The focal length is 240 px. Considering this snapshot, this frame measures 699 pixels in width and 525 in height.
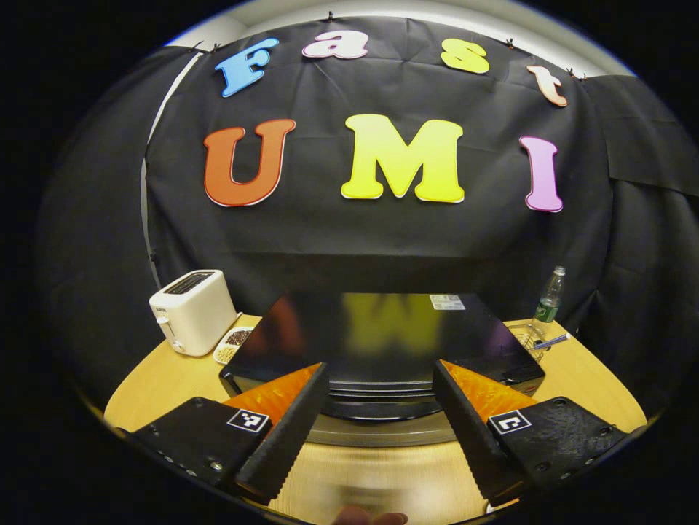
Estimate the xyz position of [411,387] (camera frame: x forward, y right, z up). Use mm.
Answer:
(145, 42, -105)

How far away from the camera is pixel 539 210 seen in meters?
0.492

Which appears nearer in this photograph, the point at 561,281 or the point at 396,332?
the point at 396,332

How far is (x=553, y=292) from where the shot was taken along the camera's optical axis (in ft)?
1.219

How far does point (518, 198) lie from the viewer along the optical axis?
49.5 cm

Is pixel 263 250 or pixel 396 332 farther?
pixel 263 250

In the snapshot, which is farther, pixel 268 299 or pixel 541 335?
pixel 268 299

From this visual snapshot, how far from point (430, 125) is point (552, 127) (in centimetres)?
45.6

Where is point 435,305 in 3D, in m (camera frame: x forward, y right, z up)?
(0.266, 0.104, -0.059)

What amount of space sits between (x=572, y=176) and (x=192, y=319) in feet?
3.668

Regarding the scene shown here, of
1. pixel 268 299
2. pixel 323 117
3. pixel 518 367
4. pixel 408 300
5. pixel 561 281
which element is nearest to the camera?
pixel 518 367

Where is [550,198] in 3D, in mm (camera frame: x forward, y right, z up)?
(473, 580, 228)

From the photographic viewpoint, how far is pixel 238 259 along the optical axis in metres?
0.603

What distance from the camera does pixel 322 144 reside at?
52.3cm

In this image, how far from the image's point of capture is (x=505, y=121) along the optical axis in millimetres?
444

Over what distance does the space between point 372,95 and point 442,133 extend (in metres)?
0.229

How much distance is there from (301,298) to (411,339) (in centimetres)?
15.9

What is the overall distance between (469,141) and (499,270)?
41.9cm

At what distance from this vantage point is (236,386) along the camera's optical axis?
0.162 meters

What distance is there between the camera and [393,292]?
23.09 inches

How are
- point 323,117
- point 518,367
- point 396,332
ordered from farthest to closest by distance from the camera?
1. point 323,117
2. point 396,332
3. point 518,367

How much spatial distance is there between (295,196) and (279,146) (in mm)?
172

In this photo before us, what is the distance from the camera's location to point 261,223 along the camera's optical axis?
1.894 feet
